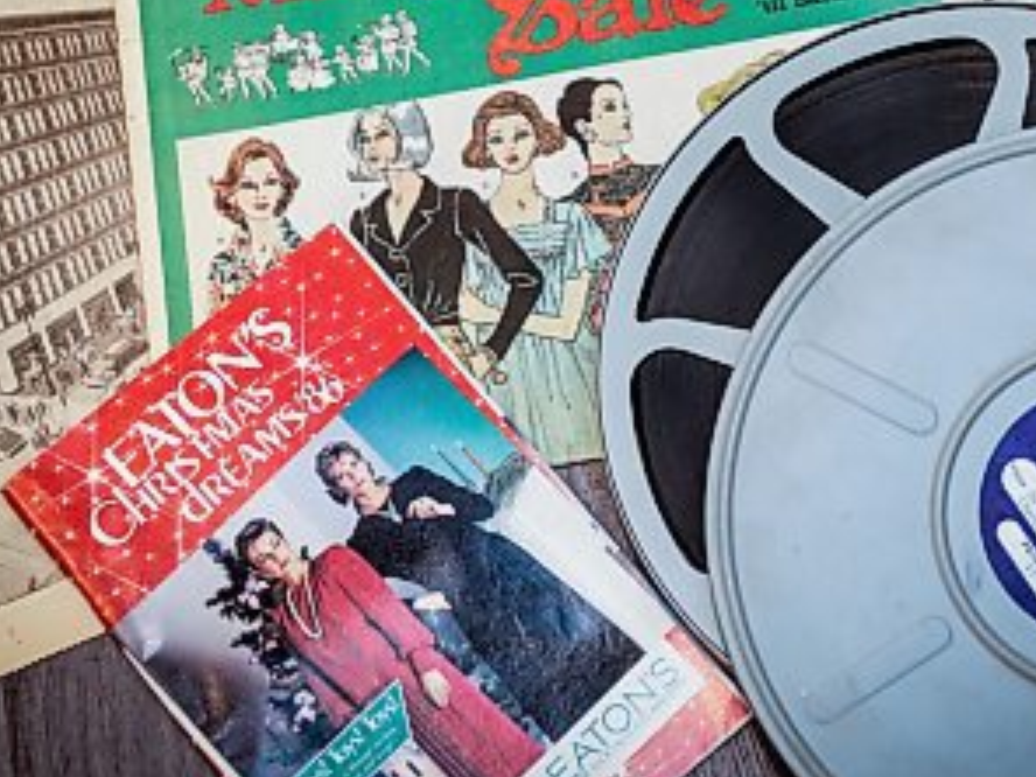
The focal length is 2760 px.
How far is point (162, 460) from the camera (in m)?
0.98
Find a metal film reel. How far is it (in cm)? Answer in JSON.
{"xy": [827, 180], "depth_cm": 94.1}
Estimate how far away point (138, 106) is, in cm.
100.6
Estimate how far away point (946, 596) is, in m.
0.90
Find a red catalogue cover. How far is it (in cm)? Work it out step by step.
Location: (362, 565)
Endpoints: (110, 404), (684, 768)
Apparent size = √((684 − 110)² + (768 − 404)²) = 680 px
Physical size ≈ 23.9 cm
Distance = focal length × physical size ÷ apparent size = 2760 × 23.9 ÷ 680 = 97.0 cm
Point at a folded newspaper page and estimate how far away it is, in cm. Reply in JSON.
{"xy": [509, 50], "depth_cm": 100.3}
